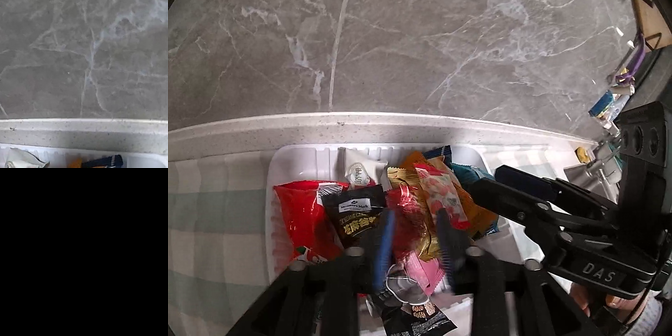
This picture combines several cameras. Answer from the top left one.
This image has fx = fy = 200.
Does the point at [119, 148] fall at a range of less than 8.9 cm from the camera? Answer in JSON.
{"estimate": false}
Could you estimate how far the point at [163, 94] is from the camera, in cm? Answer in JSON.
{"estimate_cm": 18.5}
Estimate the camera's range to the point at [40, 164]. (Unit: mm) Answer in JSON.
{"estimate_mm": 218}
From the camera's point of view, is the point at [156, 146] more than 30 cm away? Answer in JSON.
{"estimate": false}
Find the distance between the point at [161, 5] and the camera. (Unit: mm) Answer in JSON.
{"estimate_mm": 138}
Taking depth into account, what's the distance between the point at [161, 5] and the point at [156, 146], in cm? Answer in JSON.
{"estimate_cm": 14.6}
